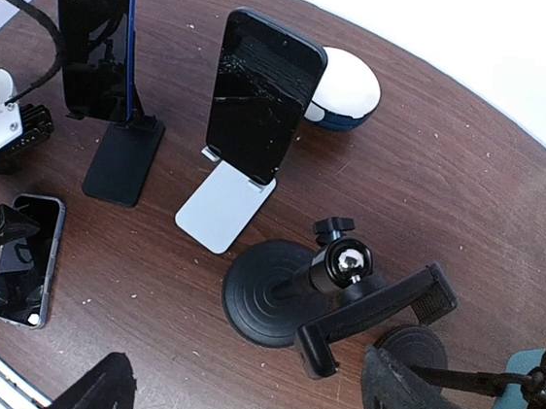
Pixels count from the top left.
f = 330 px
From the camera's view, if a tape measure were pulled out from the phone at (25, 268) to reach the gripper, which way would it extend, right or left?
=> right
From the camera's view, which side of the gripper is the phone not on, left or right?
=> right
